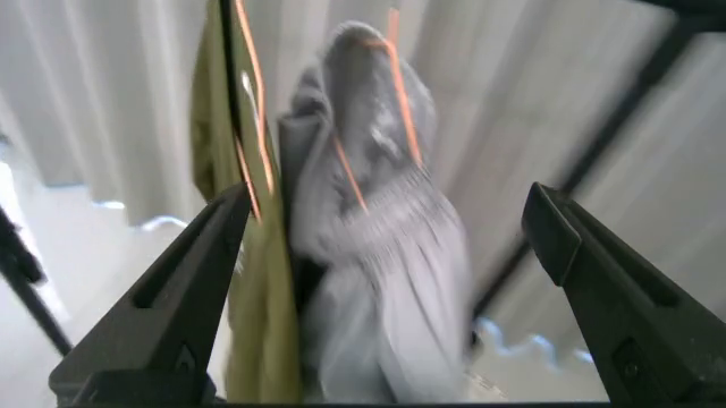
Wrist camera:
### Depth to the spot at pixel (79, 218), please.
133.5cm

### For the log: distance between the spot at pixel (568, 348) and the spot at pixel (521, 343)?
20.3cm

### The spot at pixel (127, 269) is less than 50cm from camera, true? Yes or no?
no

